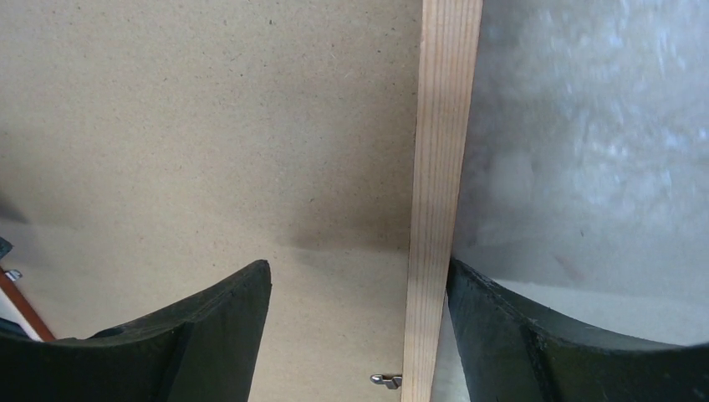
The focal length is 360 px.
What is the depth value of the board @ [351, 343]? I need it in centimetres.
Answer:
Approx. 19.7 centimetres.
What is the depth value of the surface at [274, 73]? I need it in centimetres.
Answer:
Approx. 12.9 centimetres.
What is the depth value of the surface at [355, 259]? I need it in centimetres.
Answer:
Approx. 16.5 centimetres.
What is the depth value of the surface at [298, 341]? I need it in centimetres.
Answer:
Approx. 21.0 centimetres.
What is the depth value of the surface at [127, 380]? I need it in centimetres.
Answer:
Approx. 5.8 centimetres.
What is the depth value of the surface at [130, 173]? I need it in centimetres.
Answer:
Approx. 18.0 centimetres.
